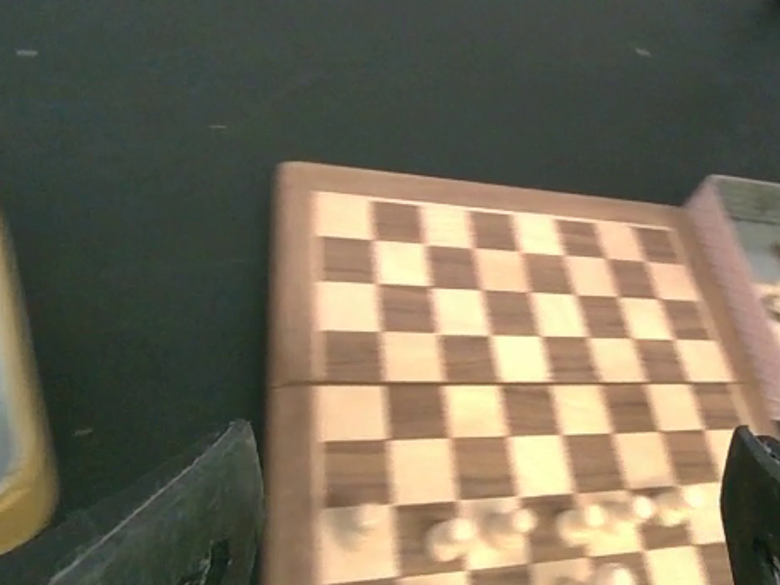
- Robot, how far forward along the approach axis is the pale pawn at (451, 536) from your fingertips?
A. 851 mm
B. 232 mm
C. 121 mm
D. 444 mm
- C.
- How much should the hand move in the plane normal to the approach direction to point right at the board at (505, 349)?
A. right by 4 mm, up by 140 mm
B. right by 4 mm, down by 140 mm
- B.
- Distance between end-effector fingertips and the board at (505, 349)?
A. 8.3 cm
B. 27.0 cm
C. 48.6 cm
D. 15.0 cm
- B.
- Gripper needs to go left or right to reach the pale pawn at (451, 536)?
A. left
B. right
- A.
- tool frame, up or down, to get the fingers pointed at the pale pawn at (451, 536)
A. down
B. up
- A.
